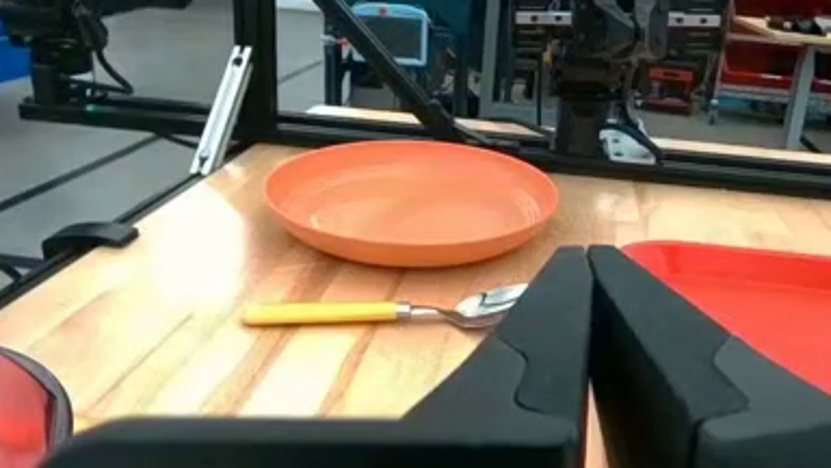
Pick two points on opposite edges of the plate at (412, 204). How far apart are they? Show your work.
True size ~ 23.5 cm
Edges: (271, 204), (557, 204)
Apparent size = 557 - 271 = 286 px
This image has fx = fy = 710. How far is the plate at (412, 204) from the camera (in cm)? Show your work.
Depth = focal length * true size / apparent size = 710 * 23.5 / 286 = 58.3 cm
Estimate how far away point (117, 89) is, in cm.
83.2
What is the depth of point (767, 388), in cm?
6.3
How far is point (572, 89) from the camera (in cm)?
73.6
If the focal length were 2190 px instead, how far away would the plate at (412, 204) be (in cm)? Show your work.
Depth = focal length * true size / apparent size = 2190 * 23.5 / 286 = 179.9 cm
